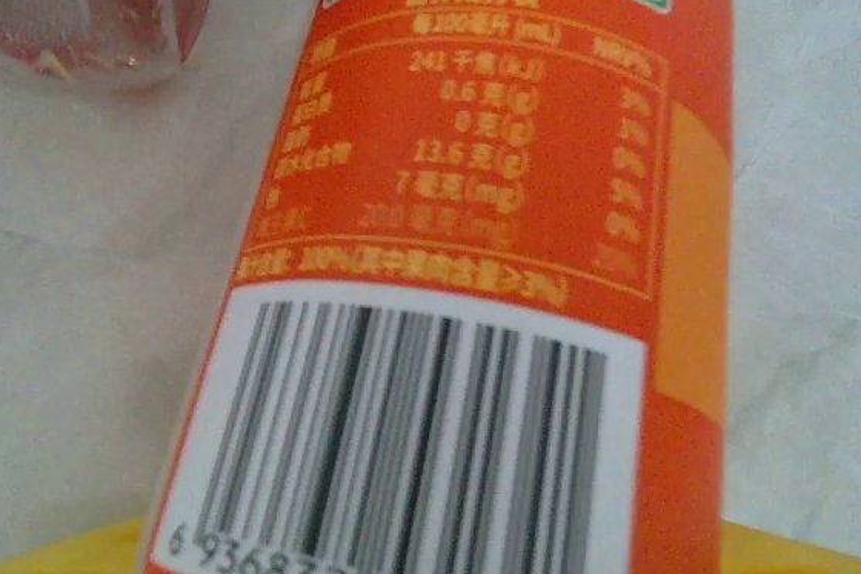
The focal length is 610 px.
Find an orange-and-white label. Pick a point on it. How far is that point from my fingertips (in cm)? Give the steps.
Where the fingertips would meet: pixel (416, 533), depth ≈ 9.3 cm
Orange-and-white label: pixel (448, 460), depth ≈ 5.1 cm
Ahead = object depth − fingertip depth = 5.1 − 9.3 = -4.2 cm
Right of the fingertips ≈ 0.2 cm
Down from the fingertips ≈ -2.2 cm
Straight-line distance = √(ahead² + right² + down²) = √((-4.2)² + 0.2² + (-2.2)²) = 4.7 cm
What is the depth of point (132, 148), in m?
0.100
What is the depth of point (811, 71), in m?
0.146
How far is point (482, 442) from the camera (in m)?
0.052
